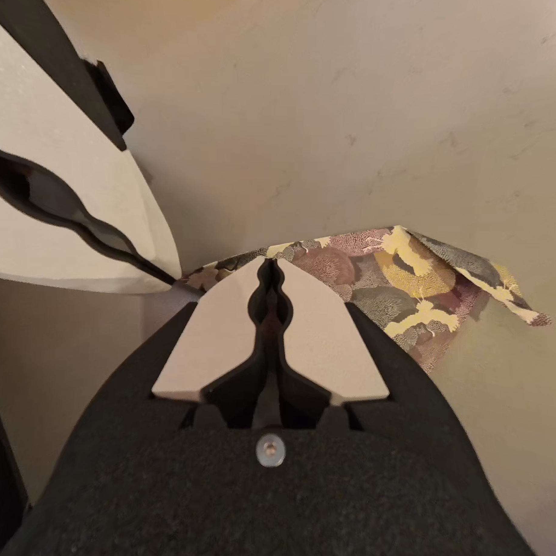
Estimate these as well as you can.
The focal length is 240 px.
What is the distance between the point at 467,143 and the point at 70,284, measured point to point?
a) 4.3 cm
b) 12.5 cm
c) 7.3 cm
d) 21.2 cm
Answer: d)
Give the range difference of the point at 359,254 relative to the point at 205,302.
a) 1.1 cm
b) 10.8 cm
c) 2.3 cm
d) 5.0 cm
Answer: d)
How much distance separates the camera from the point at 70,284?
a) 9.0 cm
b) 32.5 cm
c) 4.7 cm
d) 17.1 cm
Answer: a)
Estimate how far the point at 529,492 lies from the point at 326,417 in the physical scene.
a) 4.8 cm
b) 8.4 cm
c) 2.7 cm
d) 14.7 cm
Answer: d)
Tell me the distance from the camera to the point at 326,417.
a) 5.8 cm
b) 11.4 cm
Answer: a)
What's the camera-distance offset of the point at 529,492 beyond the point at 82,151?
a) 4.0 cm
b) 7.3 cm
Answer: a)
